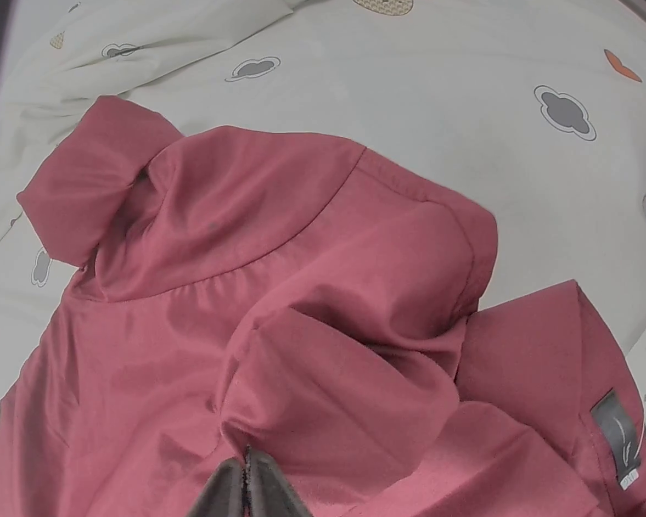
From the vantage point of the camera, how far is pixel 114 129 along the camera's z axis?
5.01 inches

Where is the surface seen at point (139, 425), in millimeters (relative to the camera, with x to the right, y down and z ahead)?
(-105, 96, 124)

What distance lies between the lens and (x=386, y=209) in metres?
0.143

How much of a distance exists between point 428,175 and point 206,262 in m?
0.133

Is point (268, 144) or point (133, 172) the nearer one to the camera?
point (133, 172)

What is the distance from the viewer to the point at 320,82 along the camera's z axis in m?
0.202

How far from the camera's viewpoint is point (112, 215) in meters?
0.138

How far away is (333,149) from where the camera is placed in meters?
0.157

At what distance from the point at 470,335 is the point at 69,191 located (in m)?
0.213

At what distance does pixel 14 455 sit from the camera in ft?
0.325

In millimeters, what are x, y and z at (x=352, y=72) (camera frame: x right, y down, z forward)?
(27, -138, 201)

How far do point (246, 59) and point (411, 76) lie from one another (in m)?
0.142

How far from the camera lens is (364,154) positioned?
0.513 ft

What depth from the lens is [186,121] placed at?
0.704 feet

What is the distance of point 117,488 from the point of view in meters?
0.101

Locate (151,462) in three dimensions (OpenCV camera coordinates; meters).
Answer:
(-0.083, 0.102, 0.101)

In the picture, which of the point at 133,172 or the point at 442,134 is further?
the point at 442,134

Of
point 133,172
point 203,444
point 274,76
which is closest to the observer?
point 203,444

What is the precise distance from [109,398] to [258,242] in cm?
14.2

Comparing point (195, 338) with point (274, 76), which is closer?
point (195, 338)

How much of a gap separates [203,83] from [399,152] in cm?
18.8

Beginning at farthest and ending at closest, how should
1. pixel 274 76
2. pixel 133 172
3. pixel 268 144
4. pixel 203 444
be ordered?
pixel 274 76 > pixel 268 144 > pixel 133 172 > pixel 203 444

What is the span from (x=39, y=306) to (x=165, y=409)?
204mm
